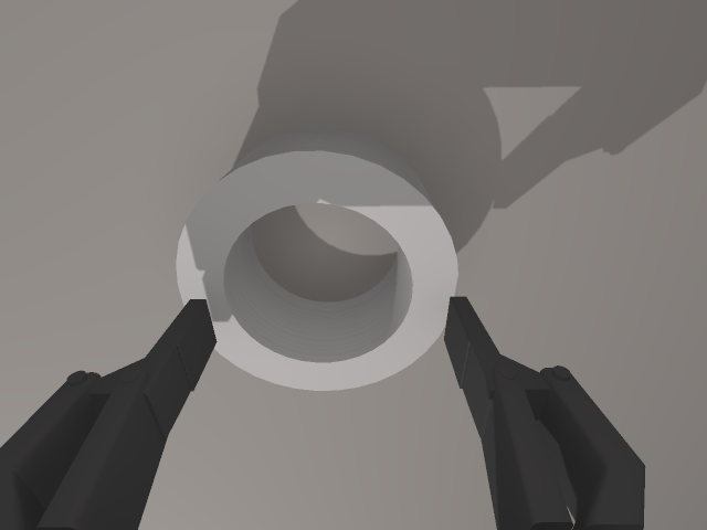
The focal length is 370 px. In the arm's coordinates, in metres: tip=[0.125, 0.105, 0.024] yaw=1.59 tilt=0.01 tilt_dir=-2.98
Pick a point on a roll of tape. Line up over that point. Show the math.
Roll of tape: at (293, 322)
Going straight down, the gripper lands at: (334, 255)
Error right in the picture ~ -0.020 m
Error up in the picture ~ -0.026 m
Picture right, in the arm's axes = (cos(yaw), sin(yaw)) = (cos(1.59), sin(1.59)) = (-0.019, 1.000)
Picture up, in the arm's axes = (-sin(yaw), cos(yaw)) = (-1.000, -0.019)
Move = error right * picture right + error up * picture up = -0.020 * (-0.019, 1.000) + (-0.026) * (-1.000, -0.019) = (0.026, -0.020) m
Target = tip + move = (0.125, 0.105) + (0.026, -0.020) = (0.151, 0.085) m
Distance to move = sqrt(0.026**2 + (-0.020)**2) = 0.033 m
Lined up before the move (within 0.02 m)? 0.033 >= 0.02, so no
